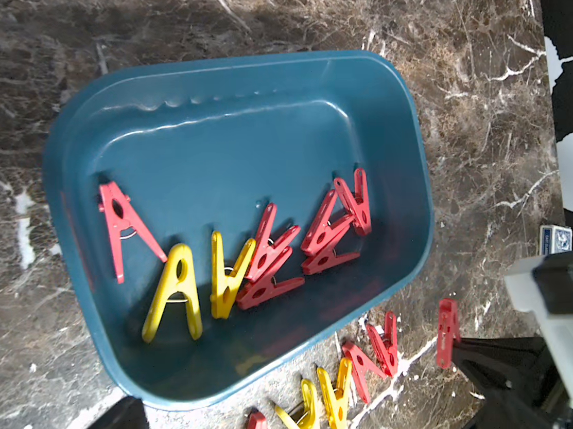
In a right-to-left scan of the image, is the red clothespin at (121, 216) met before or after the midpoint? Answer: After.
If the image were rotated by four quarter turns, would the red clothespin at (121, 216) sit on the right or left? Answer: Left.
